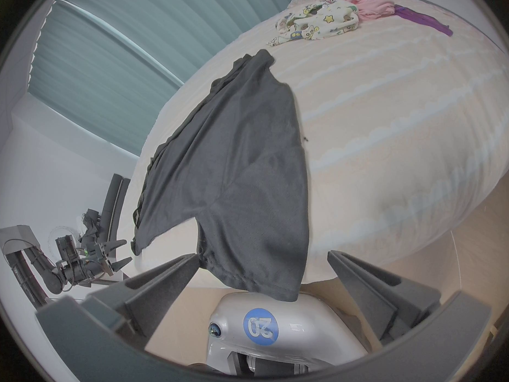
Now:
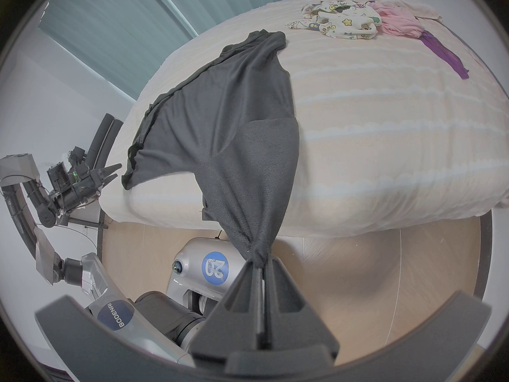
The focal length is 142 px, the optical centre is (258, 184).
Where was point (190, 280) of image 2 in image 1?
[232, 343]
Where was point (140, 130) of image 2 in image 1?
[145, 186]
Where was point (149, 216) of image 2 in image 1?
hidden
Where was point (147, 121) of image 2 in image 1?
[150, 176]
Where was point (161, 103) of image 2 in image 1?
[160, 155]
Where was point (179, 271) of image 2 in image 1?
[217, 334]
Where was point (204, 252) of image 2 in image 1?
[243, 310]
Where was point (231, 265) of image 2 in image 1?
[280, 321]
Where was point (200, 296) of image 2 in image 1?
[247, 356]
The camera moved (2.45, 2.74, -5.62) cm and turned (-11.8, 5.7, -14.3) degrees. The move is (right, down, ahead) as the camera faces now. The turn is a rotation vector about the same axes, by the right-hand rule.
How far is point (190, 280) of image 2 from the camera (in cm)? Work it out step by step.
Same point in image 1: (232, 343)
Lens distortion: too large to triangulate
Depth ≈ 36.7 cm
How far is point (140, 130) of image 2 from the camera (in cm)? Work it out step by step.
Same point in image 1: (145, 186)
Lens distortion: too large to triangulate
Depth ≈ 43.3 cm
